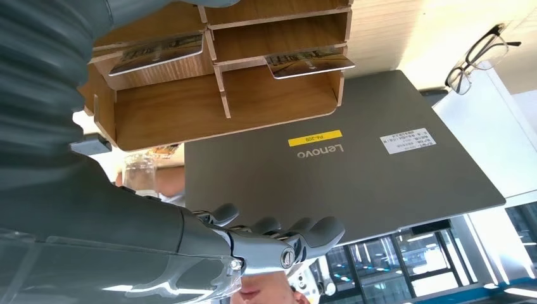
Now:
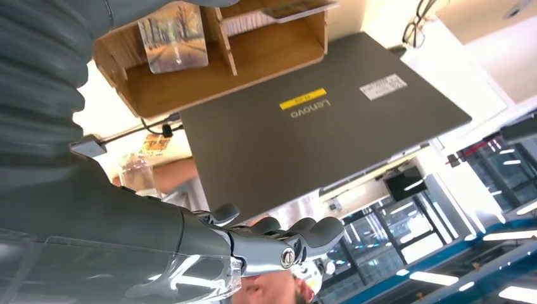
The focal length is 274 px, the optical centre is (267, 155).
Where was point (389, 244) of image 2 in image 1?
[400, 272]
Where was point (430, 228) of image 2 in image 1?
[447, 266]
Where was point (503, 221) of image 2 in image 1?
[533, 276]
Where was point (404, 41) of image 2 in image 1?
[447, 84]
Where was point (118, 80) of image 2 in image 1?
[102, 105]
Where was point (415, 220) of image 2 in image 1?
[433, 252]
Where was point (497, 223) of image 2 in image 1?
[525, 277]
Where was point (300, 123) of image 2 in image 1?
[305, 166]
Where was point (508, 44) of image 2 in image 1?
out of view
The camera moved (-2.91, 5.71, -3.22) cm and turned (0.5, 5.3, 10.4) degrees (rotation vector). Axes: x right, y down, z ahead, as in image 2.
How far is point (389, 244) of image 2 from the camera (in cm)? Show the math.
Match in image 1: (400, 272)
Lens distortion: small
Corrected for the turn = (400, 272) rotated by (-0.5, -5.3, -10.4) degrees = (389, 247)
Parallax in y = 247 - 244 = 3 px, too small to triangulate
Estimated depth ≈ 472.0 cm
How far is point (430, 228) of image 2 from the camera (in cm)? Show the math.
Match in image 1: (447, 266)
Lens distortion: small
Corrected for the turn = (447, 266) rotated by (-0.5, -5.3, -10.4) degrees = (429, 232)
Parallax in y = 232 - 228 = 4 px, too small to triangulate
Estimated depth ≈ 471.5 cm
